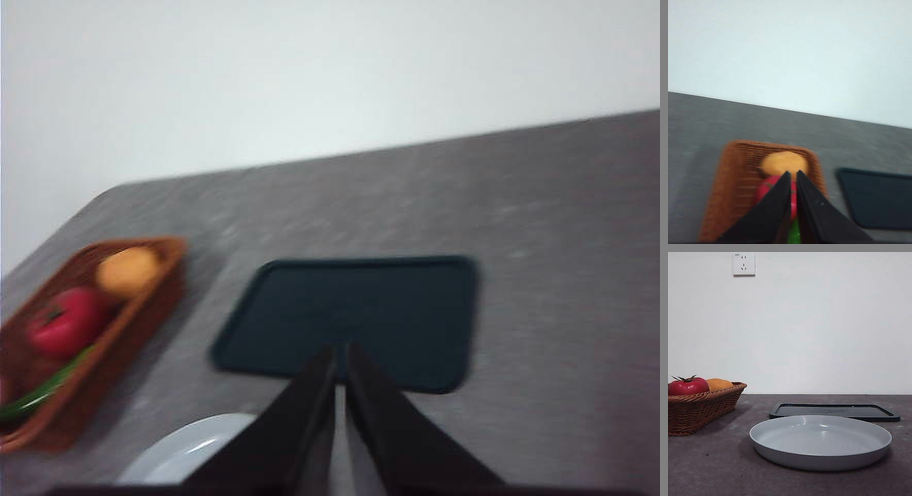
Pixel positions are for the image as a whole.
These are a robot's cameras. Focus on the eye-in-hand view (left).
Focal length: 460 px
By how much should the gripper move forward to bring its tips level with the black tray at (351, 315)? Report lengths in cm. Leave out the unit.
31
Determine if the black tray at (351, 315) is positioned left of the end effector.
No.
